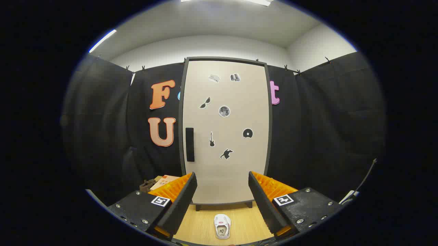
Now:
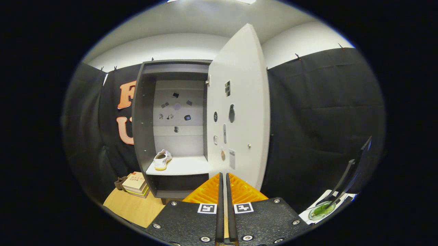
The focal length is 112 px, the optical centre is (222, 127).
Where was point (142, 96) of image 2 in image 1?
hidden
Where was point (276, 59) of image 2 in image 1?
[307, 62]
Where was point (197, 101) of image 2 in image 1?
hidden
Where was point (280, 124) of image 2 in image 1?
[316, 126]
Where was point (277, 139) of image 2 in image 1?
[313, 142]
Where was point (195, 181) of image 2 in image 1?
hidden
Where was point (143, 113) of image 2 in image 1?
hidden
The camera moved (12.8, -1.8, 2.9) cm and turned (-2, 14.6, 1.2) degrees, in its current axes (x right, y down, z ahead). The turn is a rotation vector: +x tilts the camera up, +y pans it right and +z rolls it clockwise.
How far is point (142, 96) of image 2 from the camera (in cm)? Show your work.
Same point in image 1: hidden, so can't triangulate
Estimated depth: about 43.3 cm
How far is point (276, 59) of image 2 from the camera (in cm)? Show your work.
Same point in image 1: (307, 62)
Lens distortion: too large to triangulate
Estimated depth: about 90.1 cm
